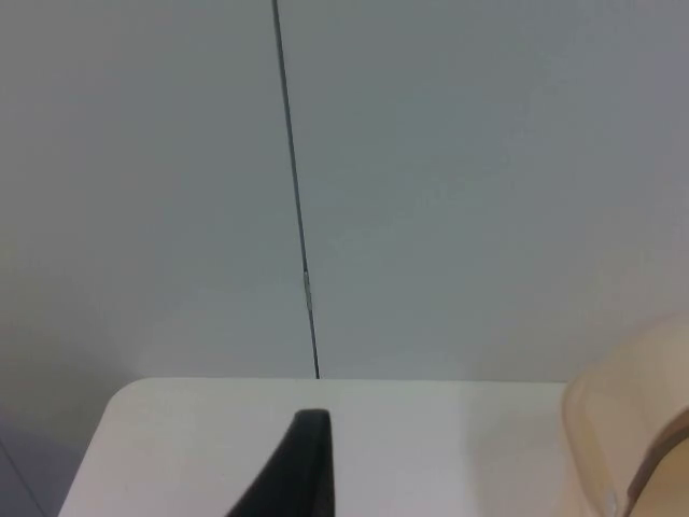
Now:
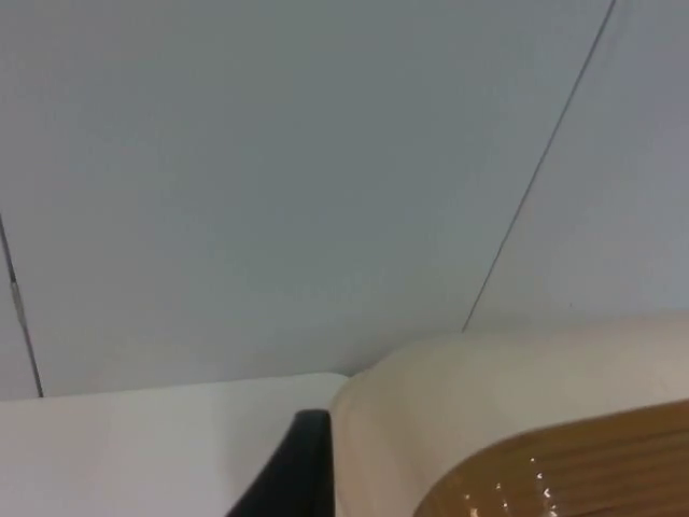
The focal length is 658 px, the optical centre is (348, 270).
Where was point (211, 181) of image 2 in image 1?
[460, 181]
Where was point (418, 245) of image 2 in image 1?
[661, 246]
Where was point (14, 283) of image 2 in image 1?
[306, 272]
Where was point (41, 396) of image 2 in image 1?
[318, 378]
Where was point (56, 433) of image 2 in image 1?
[328, 407]
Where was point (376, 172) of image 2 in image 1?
[613, 170]
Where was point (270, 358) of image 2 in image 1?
[511, 360]
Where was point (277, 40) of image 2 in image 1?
[518, 52]
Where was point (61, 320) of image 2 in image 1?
[337, 307]
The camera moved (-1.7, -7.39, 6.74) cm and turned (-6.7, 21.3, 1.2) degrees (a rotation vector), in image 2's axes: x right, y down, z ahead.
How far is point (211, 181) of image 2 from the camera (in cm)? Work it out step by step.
Same point in image 1: (460, 181)
Lens distortion: small
With the camera's turn undone = (460, 181) rotated by (6.7, -21.3, -1.2) degrees = (209, 99)
Disparity in y = 99 - 181 = -82 px
Pixels from centre = 99 - 270 = -171 px
Depth = (focal length × move down - pixels from centre × move ahead) / disparity = (658 × (-7.39) - (-171) × 6.74) / (-82) = (-4862.62 - (-1152.54)) / (-82) = -3710.08 / (-82) = 45.2 cm
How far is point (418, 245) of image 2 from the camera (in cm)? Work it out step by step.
Same point in image 1: (661, 246)
Lens distortion: small
With the camera's turn undone = (661, 246) rotated by (6.7, -21.3, -1.2) degrees = (396, 170)
Disparity in y = 170 - 245 = -75 px
Pixels from centre = 170 - 270 = -100 px
Depth = (focal length × move down - pixels from centre × move ahead) / disparity = (658 × (-7.39) - (-100) × 6.74) / (-75) = (-4862.62 - (-674)) / (-75) = -4188.62 / (-75) = 55.8 cm
